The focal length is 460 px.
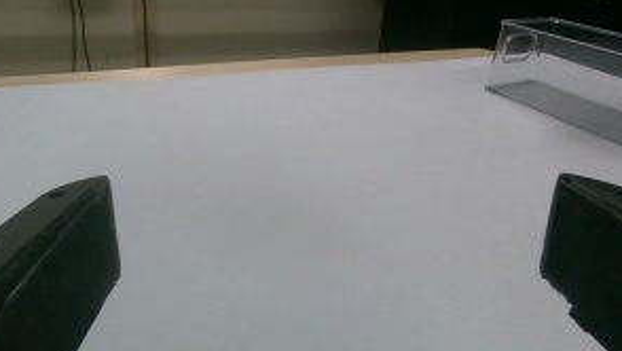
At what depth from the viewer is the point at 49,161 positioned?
28.3cm

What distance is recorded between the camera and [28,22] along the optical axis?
4.058 ft

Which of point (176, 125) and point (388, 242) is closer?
point (388, 242)

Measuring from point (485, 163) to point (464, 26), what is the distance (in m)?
1.324

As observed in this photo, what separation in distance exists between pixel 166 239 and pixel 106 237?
15.7cm

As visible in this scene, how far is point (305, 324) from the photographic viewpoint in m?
0.199

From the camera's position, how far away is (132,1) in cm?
136.3

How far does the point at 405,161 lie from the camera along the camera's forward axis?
34.0 centimetres

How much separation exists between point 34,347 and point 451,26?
1.691 metres

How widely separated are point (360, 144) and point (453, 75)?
234mm

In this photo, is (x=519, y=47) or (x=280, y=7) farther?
(x=280, y=7)

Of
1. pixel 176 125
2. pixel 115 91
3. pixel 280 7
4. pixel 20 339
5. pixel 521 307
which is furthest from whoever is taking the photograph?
pixel 280 7

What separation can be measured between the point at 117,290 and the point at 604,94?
41.9cm

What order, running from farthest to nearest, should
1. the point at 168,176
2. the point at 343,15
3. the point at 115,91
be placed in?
the point at 343,15 > the point at 115,91 > the point at 168,176

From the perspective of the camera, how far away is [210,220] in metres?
0.252

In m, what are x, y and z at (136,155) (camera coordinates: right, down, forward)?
(-0.118, -0.013, 0.302)

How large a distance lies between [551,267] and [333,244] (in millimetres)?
158

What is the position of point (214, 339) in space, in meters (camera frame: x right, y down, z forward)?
(-0.039, 0.067, 0.186)

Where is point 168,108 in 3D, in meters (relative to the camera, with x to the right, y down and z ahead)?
(-0.117, -0.055, 0.369)

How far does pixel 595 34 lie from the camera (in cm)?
48.8

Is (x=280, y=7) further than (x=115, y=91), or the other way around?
(x=280, y=7)

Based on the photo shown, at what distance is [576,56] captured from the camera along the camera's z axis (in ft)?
1.387

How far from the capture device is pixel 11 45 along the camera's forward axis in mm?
1240
